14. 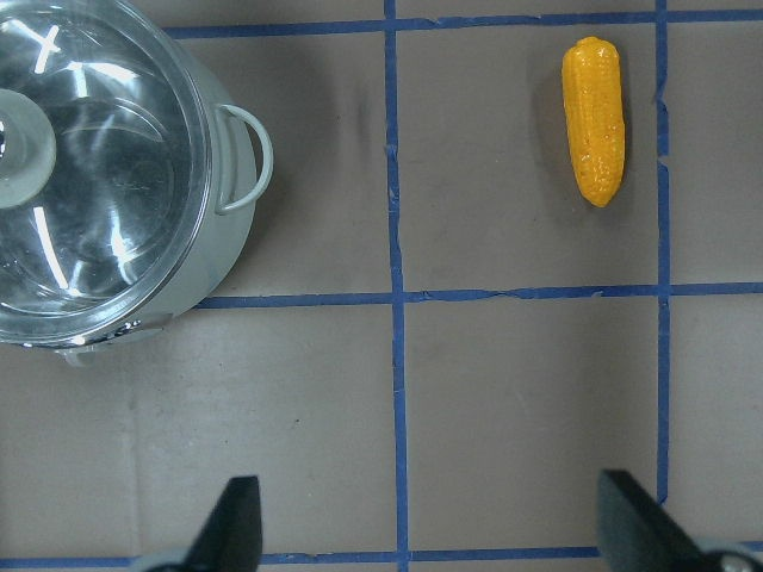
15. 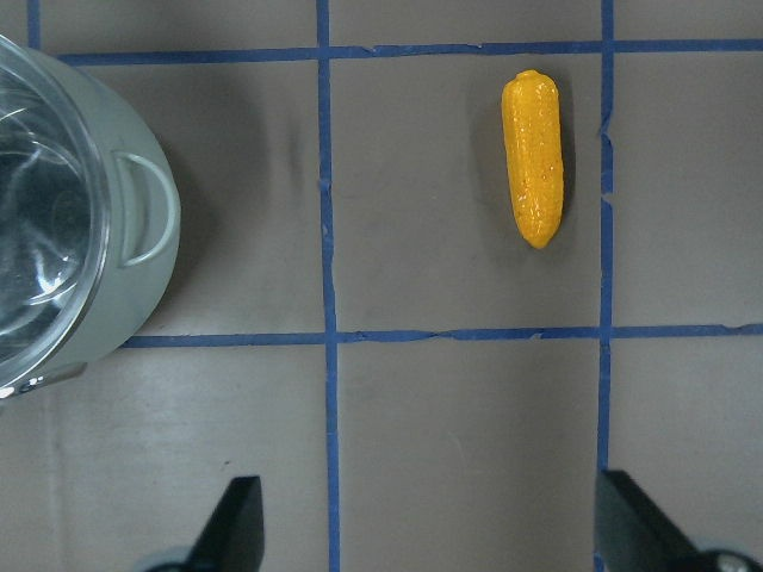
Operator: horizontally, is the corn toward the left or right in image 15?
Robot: Right
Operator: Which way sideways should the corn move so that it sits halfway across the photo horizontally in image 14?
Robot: Left
